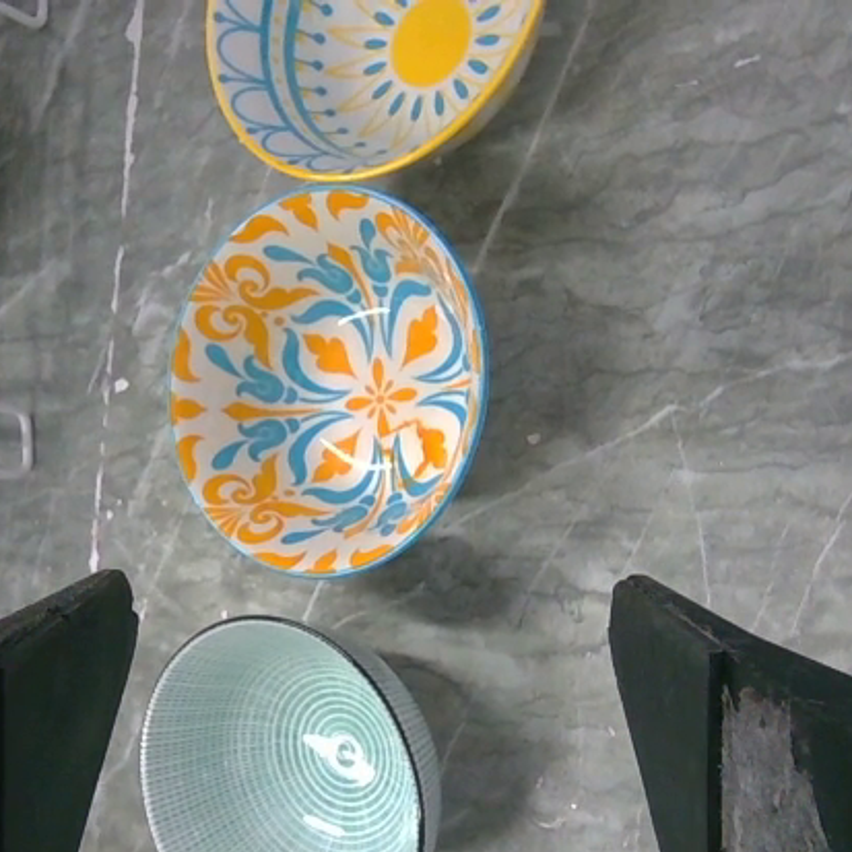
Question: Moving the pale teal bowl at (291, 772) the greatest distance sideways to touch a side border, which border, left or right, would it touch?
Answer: right

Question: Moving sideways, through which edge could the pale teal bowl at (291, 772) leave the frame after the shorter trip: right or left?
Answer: left

